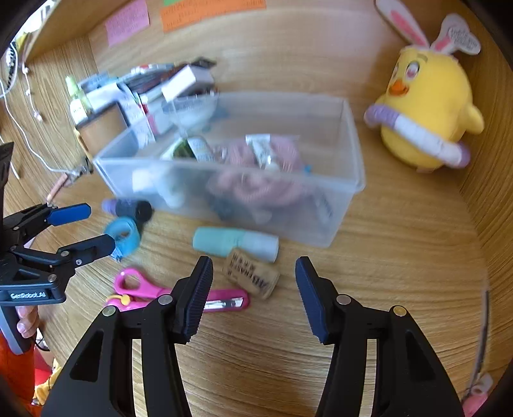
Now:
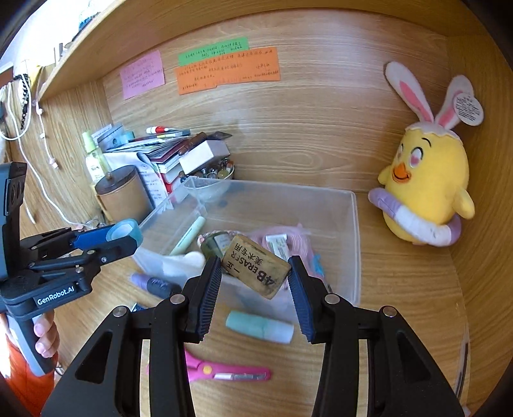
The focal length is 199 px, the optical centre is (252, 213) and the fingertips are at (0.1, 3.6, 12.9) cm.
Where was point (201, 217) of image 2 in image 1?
[181, 139]
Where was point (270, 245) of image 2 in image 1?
[251, 147]
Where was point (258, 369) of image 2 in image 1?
[231, 294]
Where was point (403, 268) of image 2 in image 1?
[410, 192]
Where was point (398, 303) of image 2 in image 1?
[406, 226]
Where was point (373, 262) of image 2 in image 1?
[374, 181]
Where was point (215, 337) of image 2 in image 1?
[181, 259]
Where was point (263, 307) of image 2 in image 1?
[241, 217]
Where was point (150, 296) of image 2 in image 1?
[118, 220]
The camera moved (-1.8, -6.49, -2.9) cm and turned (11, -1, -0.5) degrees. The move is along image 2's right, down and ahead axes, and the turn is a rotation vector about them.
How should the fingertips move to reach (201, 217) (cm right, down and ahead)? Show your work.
Same point in image 1: (181, 139)
Lens distortion: too large to triangulate
Depth by eye ≈ 31.9 cm
Right of the camera ≈ -8.4 cm
Down from the camera ≈ 0.7 cm
Offset = (right, down, depth) - fingertips = (-8.4, 0.7, 31.9) - (0.1, 3.6, 12.9) = (-8.5, -2.9, 19.0) cm
Between the fingers? no
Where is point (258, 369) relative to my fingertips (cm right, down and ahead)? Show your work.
Same point in image 1: (231, 294)
Lens distortion: too large to triangulate
Depth by eye ≈ 14.6 cm
Right of the camera ≈ 0.6 cm
Down from the camera ≈ 14.9 cm
Offset = (right, down, depth) - fingertips = (0.6, 14.9, 14.6) - (0.1, 3.6, 12.9) = (0.5, 11.3, 1.7) cm
Between the fingers? no
